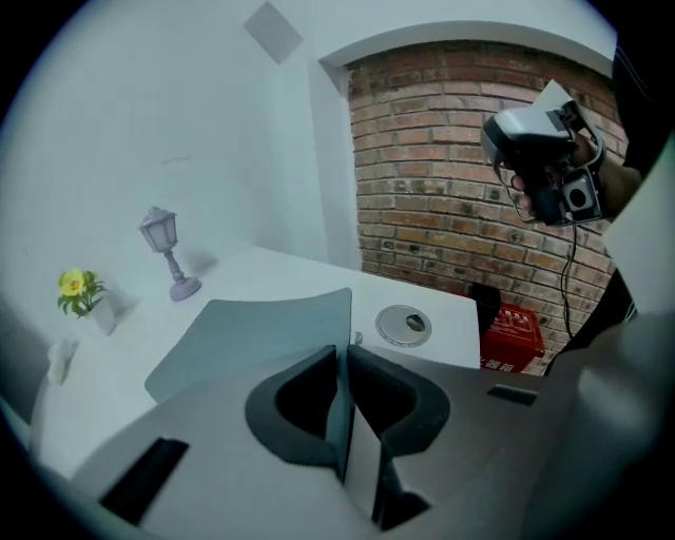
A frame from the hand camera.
- depth difference (the point at 380,275 farther than the point at 380,149) (millimetres): 229
- depth difference (the point at 340,215 farther than the point at 302,182) (millimetres): 87
- camera range to the point at 443,182 (millimetres): 424
- range the point at 302,182 to the point at 462,181 (millimetres): 526
- Distance (the point at 380,149, the point at 380,275) (millimetres): 522
- depth reading for the point at 268,179 (millimetres): 467
- d(the point at 340,215, the point at 443,182) (millimetres): 379
- the point at 462,181 z-depth (millimetres): 388
